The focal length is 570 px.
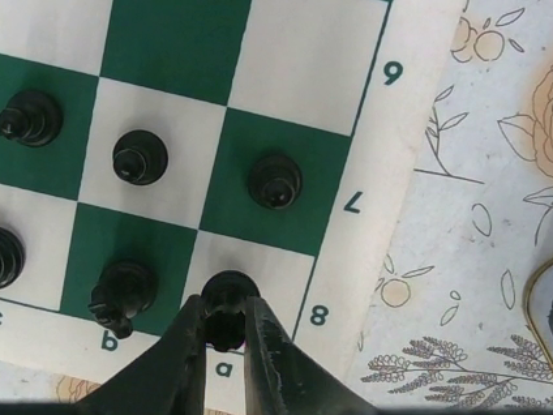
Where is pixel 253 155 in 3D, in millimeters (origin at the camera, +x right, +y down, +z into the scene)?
(-7, -15, 165)

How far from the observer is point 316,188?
0.551 feet

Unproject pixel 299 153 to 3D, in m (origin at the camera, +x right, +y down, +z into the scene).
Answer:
(0.006, -0.015, 0.165)

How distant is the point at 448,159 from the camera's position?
0.557 ft

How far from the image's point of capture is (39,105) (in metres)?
0.15

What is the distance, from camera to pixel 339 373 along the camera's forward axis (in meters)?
0.18

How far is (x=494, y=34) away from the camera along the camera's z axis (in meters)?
0.16

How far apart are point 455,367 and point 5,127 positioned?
0.499ft

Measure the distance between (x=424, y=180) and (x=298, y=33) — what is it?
0.06m

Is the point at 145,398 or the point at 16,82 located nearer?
the point at 145,398

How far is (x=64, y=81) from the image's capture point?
15.8 centimetres

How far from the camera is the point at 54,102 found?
15.6cm

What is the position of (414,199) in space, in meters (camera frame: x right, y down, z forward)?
(0.040, -0.002, 0.172)

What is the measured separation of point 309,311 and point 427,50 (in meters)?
0.08

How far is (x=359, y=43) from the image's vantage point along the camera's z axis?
160mm

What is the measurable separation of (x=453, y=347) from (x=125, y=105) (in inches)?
4.95

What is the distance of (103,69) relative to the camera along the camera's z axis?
15.7 cm

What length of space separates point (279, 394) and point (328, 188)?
0.09 meters

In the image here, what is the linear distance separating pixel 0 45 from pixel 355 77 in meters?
0.10

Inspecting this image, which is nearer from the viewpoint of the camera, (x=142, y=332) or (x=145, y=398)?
(x=145, y=398)
